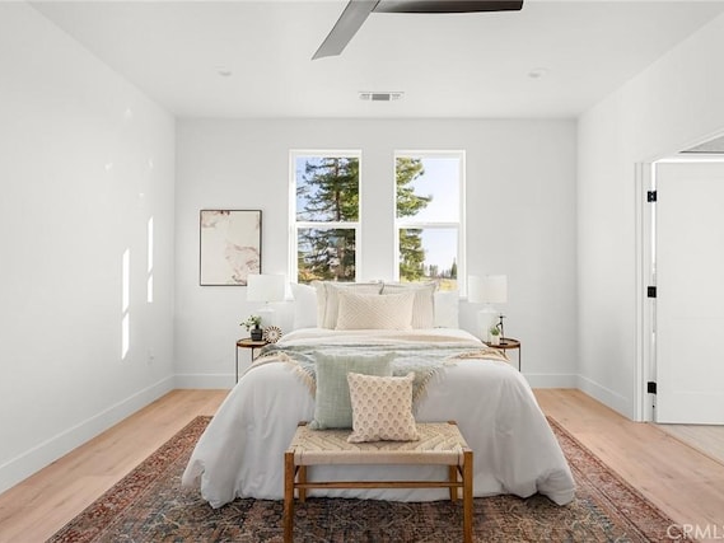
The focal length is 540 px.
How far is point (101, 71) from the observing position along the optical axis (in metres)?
4.01

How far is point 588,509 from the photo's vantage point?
8.60 feet

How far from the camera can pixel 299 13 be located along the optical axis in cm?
324

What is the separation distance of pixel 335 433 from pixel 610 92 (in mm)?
3819

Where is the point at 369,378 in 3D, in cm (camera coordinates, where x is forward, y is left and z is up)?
(258, -4, -51)

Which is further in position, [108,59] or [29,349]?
[108,59]

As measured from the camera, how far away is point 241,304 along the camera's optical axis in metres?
5.48

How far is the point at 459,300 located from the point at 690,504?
293 cm

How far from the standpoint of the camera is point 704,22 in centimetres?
327

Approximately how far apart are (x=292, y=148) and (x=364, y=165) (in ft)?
2.48

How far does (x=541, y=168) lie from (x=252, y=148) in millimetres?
2933

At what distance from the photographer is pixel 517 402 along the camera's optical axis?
9.12 feet

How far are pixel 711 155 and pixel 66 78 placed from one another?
4657 millimetres

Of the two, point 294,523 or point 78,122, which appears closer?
point 294,523

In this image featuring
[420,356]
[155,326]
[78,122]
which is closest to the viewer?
[420,356]

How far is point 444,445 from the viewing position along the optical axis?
7.86 ft

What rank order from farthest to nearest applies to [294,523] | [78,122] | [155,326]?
[155,326] > [78,122] > [294,523]

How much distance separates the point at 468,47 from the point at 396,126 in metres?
1.82

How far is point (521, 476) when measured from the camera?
2.72 meters

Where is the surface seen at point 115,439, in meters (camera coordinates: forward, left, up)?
(3.86, 1.73, -1.18)

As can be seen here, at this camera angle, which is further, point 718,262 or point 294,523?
point 718,262

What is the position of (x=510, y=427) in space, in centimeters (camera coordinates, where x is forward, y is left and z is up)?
(278, -77, -81)

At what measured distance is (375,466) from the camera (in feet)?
9.01
